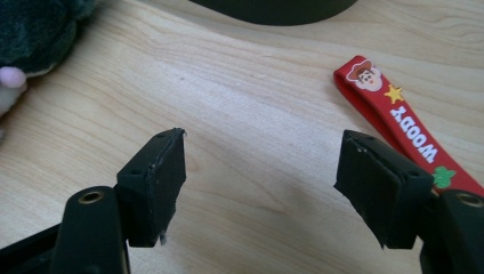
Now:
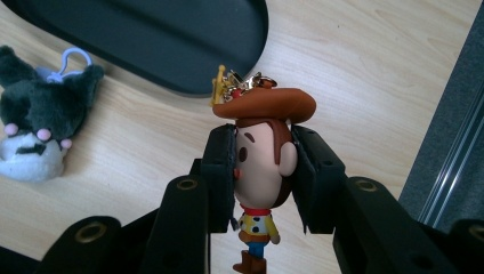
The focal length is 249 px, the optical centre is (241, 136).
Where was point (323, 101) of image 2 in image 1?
out of view
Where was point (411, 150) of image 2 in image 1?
out of view
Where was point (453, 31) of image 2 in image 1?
out of view
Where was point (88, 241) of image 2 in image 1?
on the gripper
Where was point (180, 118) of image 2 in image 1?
[247, 55]
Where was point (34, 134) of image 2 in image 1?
out of view
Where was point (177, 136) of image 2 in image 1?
[241, 86]
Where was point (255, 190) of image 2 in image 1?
moved
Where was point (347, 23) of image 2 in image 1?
out of view
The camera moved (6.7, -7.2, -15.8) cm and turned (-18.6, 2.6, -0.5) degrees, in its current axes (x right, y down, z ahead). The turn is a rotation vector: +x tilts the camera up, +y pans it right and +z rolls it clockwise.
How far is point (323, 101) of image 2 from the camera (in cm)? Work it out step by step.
In image 1: out of view, so can't triangulate
Depth by eye ≈ 29.5 cm
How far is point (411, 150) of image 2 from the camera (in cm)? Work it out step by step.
In image 1: out of view, so can't triangulate
Depth by eye ≈ 30.5 cm
